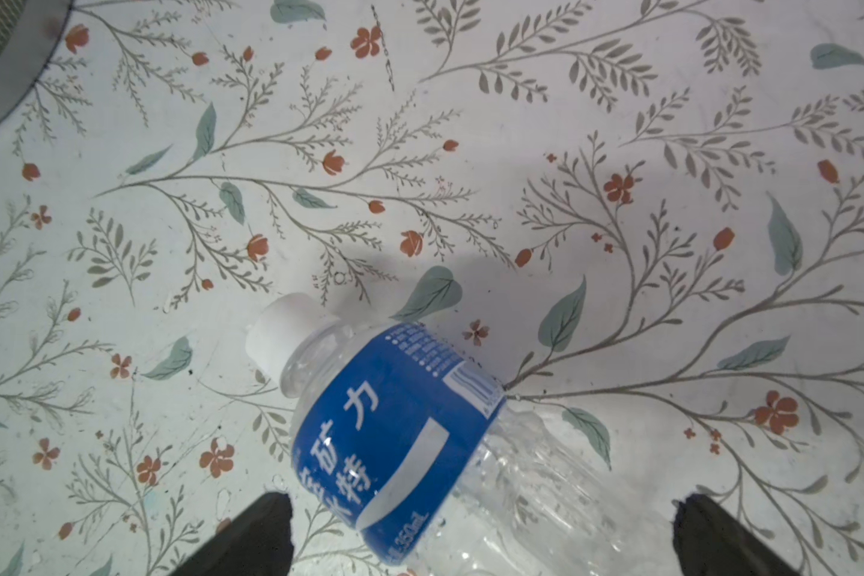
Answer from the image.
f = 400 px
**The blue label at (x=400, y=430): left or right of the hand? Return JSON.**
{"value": "left"}

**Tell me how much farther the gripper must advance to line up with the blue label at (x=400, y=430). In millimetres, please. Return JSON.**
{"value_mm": 26}

